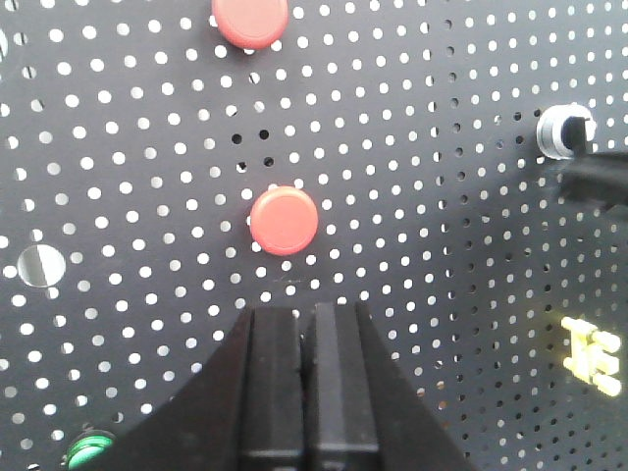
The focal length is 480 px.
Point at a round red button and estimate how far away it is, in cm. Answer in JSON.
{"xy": [285, 215], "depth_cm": 26.9}
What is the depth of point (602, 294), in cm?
37.6
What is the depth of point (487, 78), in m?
0.316
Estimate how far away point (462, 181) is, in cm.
31.9
